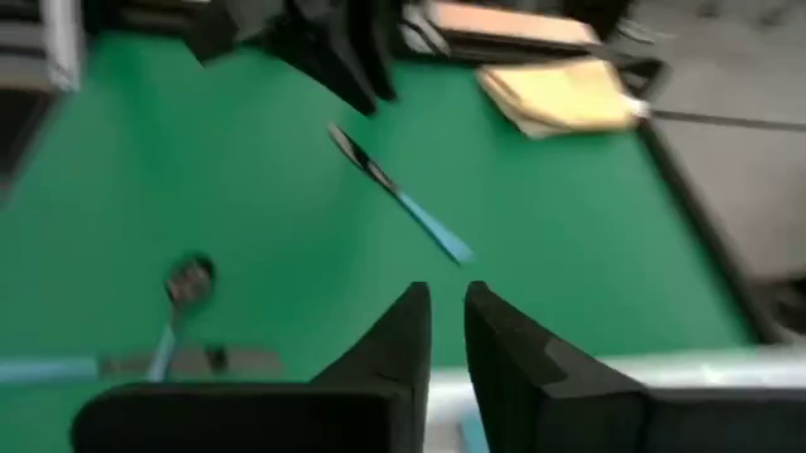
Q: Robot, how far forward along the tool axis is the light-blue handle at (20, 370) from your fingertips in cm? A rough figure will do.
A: Roughly 13 centimeters
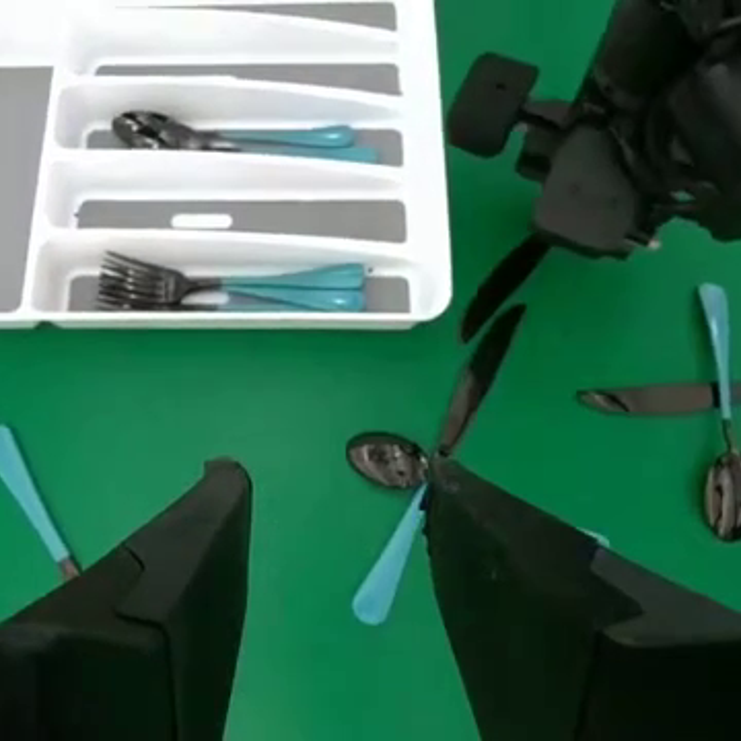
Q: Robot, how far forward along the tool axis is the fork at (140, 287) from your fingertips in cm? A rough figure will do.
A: Roughly 34 centimeters
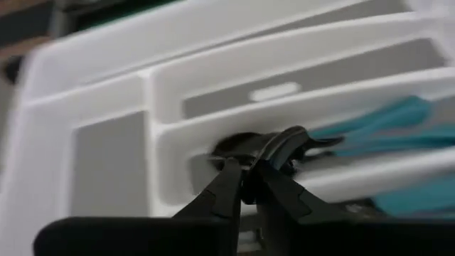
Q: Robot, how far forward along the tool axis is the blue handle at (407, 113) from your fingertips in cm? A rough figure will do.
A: Roughly 7 centimeters
